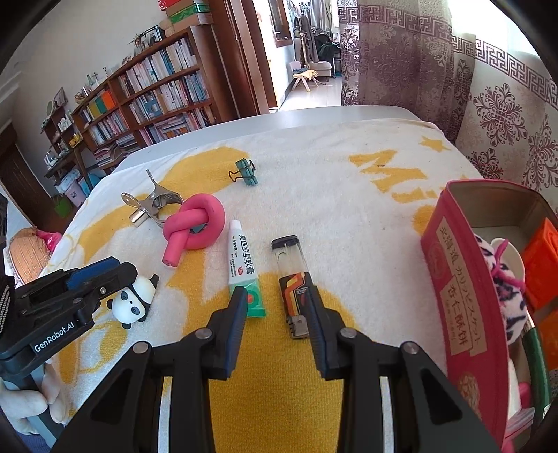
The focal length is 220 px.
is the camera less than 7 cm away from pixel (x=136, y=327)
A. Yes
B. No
B. No
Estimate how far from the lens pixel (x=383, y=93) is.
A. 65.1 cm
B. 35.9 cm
B. 35.9 cm
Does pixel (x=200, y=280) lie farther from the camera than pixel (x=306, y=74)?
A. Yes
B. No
B. No
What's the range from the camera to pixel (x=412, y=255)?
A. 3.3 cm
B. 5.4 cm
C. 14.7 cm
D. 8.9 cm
C. 14.7 cm
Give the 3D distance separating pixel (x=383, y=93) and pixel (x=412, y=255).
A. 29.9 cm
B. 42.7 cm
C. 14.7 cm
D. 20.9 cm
B. 42.7 cm
